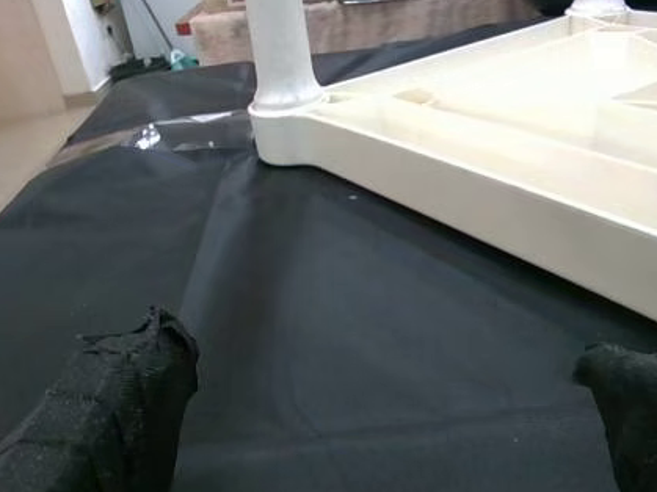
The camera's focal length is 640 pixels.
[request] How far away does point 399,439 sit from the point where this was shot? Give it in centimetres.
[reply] 19.9
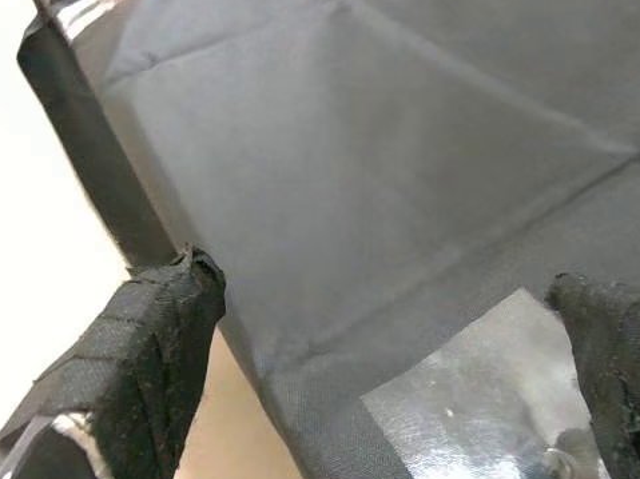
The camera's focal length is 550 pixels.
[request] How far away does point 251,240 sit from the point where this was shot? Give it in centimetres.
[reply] 24.2
